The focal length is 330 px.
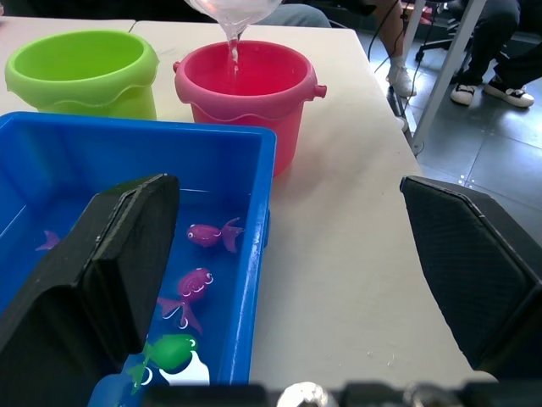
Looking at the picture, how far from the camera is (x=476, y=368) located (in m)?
0.069

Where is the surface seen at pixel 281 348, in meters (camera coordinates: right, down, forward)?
(0.006, 0.087, 0.199)

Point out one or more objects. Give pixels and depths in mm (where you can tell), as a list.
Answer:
- pink bucket [246,89]: 328 mm
- lime bucket [84,72]

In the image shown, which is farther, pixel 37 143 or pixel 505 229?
pixel 37 143

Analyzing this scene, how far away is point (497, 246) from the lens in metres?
0.062

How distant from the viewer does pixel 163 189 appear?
0.274 feet

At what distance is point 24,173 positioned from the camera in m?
0.242

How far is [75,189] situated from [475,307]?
277 mm

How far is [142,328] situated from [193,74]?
257 millimetres

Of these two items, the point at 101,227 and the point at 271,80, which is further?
the point at 271,80

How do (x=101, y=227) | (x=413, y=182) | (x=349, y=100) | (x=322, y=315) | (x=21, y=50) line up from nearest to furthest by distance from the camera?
(x=101, y=227), (x=413, y=182), (x=322, y=315), (x=21, y=50), (x=349, y=100)

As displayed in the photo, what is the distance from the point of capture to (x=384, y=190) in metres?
0.312

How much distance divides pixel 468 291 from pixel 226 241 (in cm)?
18.5

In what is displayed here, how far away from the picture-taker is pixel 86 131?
0.768ft

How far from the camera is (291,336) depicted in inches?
8.07

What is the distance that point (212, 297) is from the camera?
0.207 meters

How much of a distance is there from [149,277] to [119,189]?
0.021 m

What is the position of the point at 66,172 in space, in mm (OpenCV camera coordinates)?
(-157, -23, 252)
